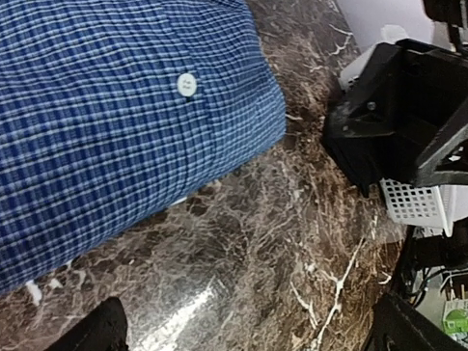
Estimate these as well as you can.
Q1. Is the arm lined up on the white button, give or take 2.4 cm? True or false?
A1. False

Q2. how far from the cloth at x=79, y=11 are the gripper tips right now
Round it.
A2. 16 cm

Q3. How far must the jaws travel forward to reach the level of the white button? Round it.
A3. 11 cm

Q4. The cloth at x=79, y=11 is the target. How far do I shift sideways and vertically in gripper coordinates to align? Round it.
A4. 9 cm left / 9 cm up

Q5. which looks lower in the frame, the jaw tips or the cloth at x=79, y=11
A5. The jaw tips

